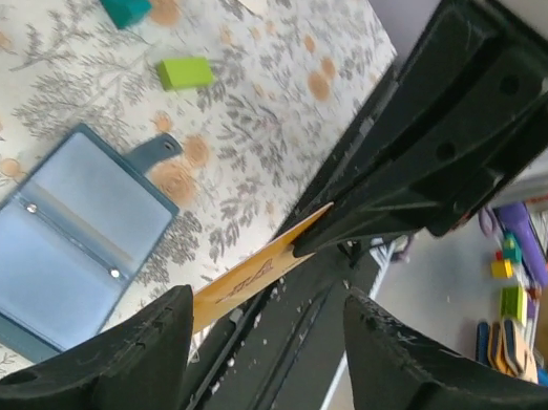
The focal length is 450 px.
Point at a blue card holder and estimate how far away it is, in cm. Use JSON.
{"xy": [33, 282], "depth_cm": 29.0}
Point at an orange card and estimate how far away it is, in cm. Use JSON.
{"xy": [271, 261], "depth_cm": 20.7}
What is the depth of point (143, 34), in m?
0.394
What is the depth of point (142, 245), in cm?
34.8
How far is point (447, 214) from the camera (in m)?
0.224
